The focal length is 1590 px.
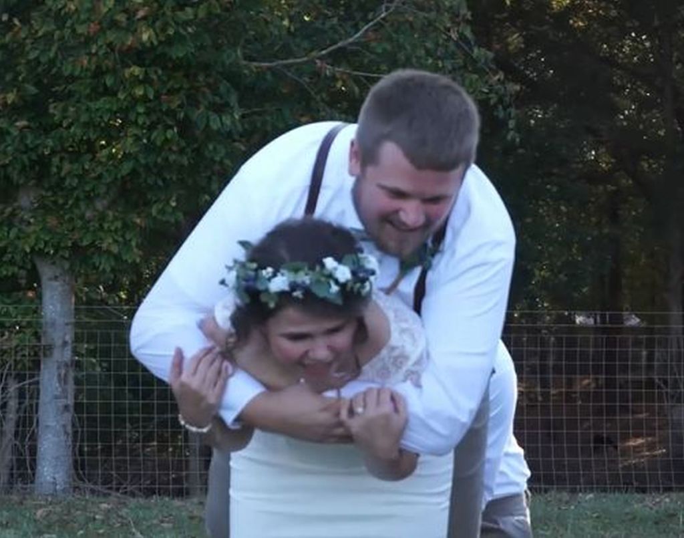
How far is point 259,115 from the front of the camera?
12055 mm

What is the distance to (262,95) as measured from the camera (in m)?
12.2

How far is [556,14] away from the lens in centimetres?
1630

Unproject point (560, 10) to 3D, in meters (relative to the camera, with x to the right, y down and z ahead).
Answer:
(2.24, -2.65, 16.36)

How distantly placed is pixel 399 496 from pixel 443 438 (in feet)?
0.73

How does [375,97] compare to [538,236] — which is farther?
[538,236]

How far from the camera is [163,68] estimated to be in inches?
447

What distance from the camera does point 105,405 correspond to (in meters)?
12.0

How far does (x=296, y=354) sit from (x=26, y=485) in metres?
8.72

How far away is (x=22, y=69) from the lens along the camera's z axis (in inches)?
451

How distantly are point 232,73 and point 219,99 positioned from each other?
387 millimetres

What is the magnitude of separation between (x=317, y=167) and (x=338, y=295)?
0.43m

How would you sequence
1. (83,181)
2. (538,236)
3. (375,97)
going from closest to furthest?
1. (375,97)
2. (83,181)
3. (538,236)

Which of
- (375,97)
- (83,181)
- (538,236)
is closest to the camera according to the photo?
(375,97)

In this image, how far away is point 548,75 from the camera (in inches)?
629

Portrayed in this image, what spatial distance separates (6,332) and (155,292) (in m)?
8.64

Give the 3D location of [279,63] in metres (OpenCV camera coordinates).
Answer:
(-0.47, -1.53, 11.88)

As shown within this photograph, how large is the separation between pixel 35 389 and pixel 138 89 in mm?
2476

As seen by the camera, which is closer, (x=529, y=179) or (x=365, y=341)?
(x=365, y=341)

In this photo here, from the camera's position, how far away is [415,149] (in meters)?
3.09

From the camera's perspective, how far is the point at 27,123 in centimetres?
1160

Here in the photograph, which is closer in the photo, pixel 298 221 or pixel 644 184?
pixel 298 221

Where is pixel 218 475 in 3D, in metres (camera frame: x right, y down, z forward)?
(-0.29, 0.49, 3.75)
